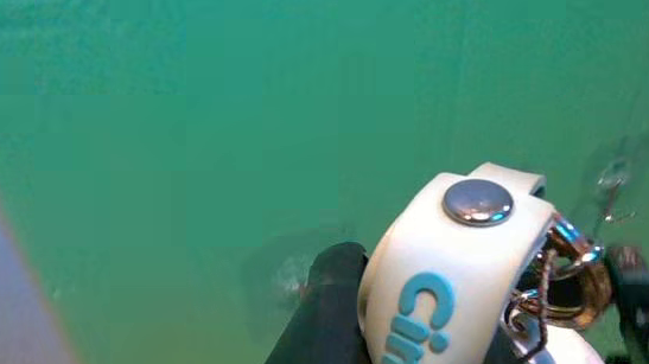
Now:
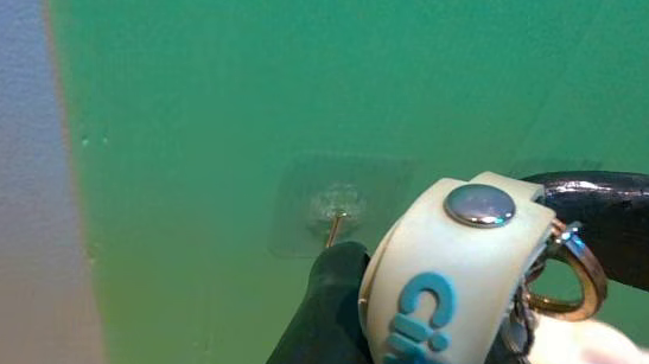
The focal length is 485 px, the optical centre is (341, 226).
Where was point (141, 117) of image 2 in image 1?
[97, 258]
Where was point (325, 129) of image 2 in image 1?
[261, 217]
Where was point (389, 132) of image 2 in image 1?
[320, 200]
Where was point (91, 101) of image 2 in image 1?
[51, 258]
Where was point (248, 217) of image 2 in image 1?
[222, 311]
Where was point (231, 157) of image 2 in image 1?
[187, 265]
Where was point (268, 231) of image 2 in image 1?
[246, 318]
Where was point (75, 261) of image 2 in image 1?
out of view
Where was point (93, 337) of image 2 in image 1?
out of view
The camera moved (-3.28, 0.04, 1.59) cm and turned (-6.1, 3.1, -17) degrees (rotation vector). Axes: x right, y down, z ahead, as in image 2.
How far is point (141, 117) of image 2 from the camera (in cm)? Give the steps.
Match in image 1: (97, 258)
Lens distortion: small
Without the rotation = (97, 258) rotated by (6.1, -3.1, 17) degrees = (71, 128)
Shift in x = 71 - 141 = -70 px
Pixels from centre = 71 - 341 = -270 px
Depth = (focal length * move right - pixels from centre * move ahead) / shift = (485 * (-3.28) - (-270) * 1.59) / (-70) = (-1590.8 - (-429.3)) / (-70) = -1161.5 / (-70) = 16.6 cm
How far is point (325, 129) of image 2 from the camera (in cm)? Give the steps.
Match in image 1: (261, 217)
Lens distortion: small
Without the rotation = (261, 217) rotated by (6.1, -3.1, 17) degrees = (247, 138)
Shift in x = 247 - 325 = -78 px
Pixels from centre = 247 - 341 = -94 px
Depth = (focal length * move right - pixels from centre * move ahead) / shift = (485 * (-3.28) - (-94) * 1.59) / (-78) = (-1590.8 - (-149.46)) / (-78) = -1441.34 / (-78) = 18.5 cm
